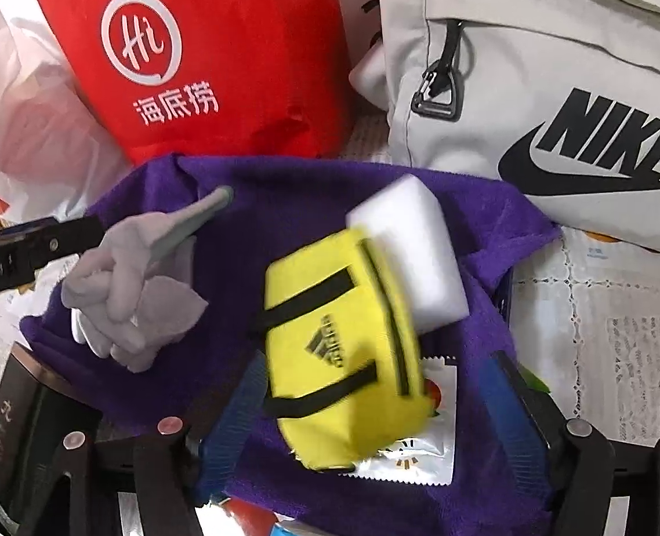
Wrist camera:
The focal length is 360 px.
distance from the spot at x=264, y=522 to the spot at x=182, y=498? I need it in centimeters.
Roughly 13.6 cm in a straight line.

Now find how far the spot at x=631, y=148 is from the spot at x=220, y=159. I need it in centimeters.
It's about 29.3 cm.

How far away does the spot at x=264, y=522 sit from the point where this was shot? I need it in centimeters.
About 15.5 cm.

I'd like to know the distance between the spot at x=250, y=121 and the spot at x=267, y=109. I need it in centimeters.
roughly 2.0 cm

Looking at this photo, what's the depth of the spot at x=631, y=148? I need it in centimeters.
Close to 13.8 cm.

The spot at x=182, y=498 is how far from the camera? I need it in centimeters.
It's about 5.5 cm away.

